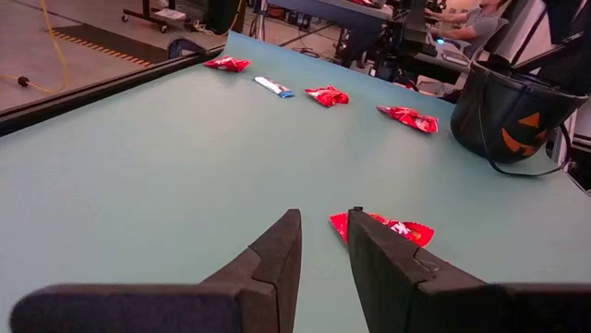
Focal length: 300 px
Subtracting the depth of the surface at <250, 203> from that of the surface at <351, 129> gives 8 inches.
Subtracting the depth of the surface at <482, 142> from that of the surface at <438, 55> gives 24 inches.
Subtracting the depth of the surface at <90, 252> from that of the surface at <366, 155> gives 8 inches.
In camera coordinates, the surface at <108, 64> has a depth of 104 inches.
